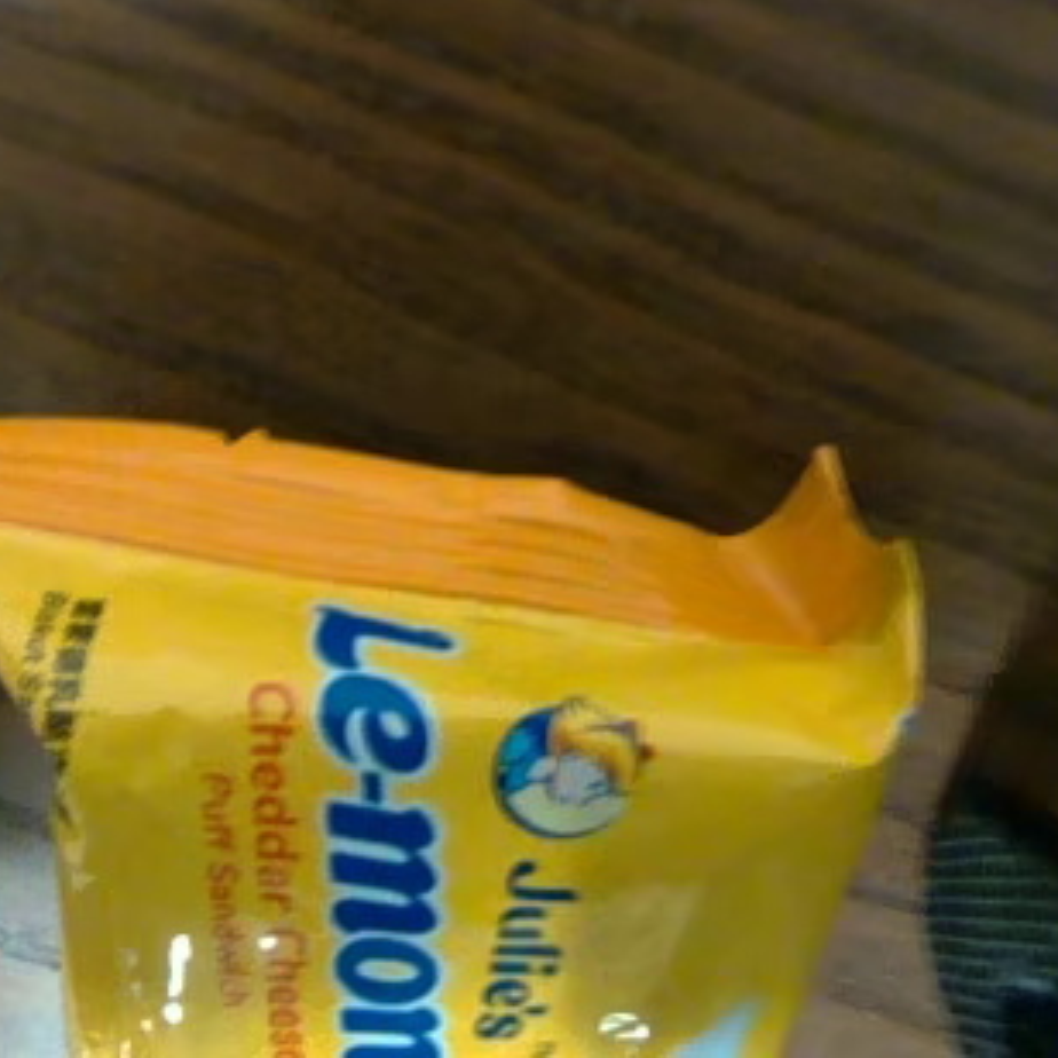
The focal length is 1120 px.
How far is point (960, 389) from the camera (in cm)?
7.9
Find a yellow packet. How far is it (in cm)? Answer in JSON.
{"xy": [468, 719], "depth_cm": 6.5}
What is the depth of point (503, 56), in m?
0.07
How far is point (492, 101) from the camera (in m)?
0.07
